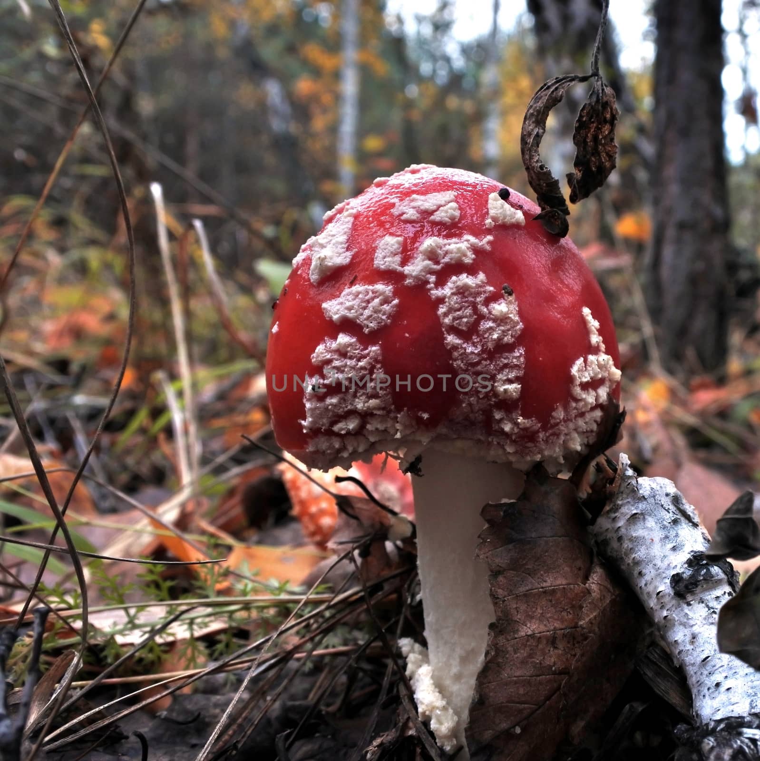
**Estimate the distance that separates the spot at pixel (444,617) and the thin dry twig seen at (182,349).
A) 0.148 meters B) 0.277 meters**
A

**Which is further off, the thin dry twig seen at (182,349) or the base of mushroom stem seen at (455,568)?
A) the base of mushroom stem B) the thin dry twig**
B

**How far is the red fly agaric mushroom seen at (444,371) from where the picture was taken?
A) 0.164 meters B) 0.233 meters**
A

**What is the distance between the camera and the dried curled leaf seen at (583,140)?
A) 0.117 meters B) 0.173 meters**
B

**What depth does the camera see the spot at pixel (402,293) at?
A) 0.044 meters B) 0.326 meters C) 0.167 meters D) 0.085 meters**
C

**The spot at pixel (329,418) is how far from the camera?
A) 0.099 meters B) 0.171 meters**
B

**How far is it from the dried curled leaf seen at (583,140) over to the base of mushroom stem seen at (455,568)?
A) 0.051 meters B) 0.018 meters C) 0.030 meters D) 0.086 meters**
D

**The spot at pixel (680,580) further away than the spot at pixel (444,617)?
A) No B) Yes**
A

